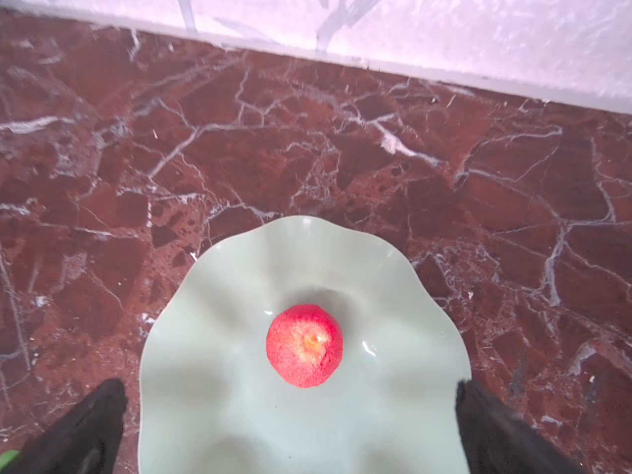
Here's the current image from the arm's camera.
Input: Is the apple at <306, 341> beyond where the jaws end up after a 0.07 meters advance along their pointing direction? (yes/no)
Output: Yes
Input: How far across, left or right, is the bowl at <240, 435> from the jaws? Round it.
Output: Left: 3 centimeters
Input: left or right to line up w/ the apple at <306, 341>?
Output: Right
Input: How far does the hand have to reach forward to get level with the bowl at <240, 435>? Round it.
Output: 10 centimeters
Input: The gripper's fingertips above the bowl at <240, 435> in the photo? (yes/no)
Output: Yes
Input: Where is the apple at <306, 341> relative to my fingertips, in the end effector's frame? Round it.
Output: Right: 2 centimeters / down: 11 centimeters / forward: 12 centimeters
